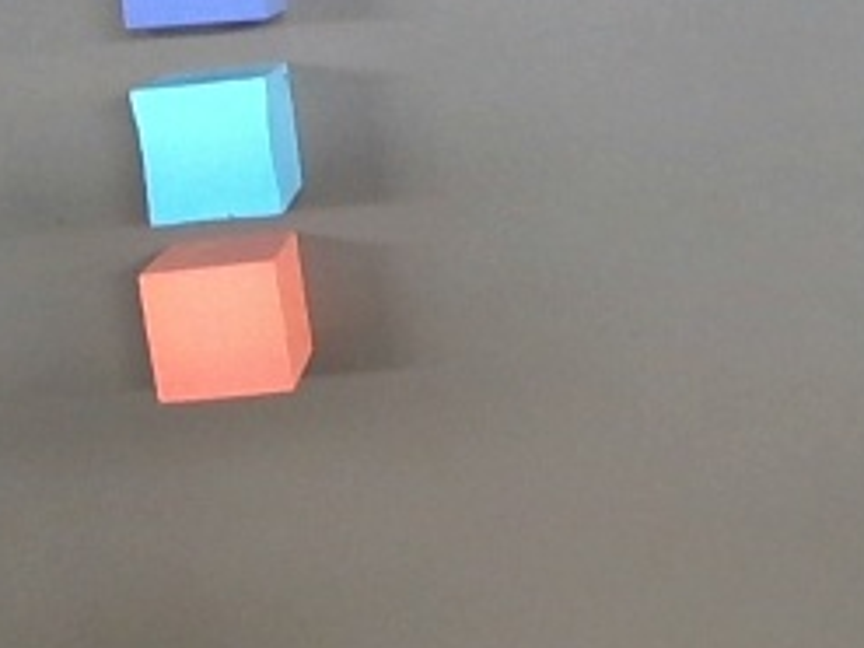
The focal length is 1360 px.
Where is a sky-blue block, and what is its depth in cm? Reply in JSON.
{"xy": [222, 152], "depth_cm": 57.8}
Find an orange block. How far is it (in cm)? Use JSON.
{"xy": [222, 302], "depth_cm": 59.5}
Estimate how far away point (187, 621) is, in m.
0.70
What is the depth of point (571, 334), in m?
0.66
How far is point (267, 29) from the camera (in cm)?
63.0
